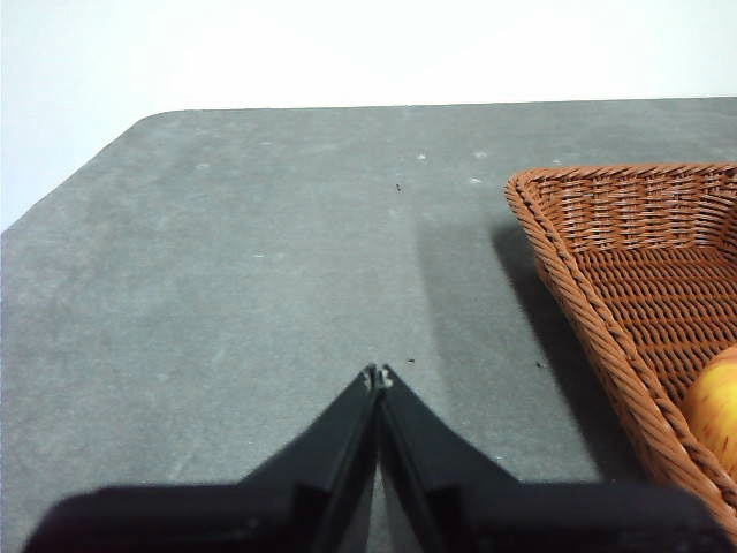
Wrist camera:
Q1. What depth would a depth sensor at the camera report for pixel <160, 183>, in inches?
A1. approx. 21 inches

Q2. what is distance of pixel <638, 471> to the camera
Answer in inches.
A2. approx. 10 inches

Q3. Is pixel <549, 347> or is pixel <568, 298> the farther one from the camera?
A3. pixel <549, 347>

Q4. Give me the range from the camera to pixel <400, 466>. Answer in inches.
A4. approx. 4 inches

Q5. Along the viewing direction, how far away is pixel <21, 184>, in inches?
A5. approx. 30 inches

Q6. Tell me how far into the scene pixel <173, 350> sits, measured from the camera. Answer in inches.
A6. approx. 13 inches

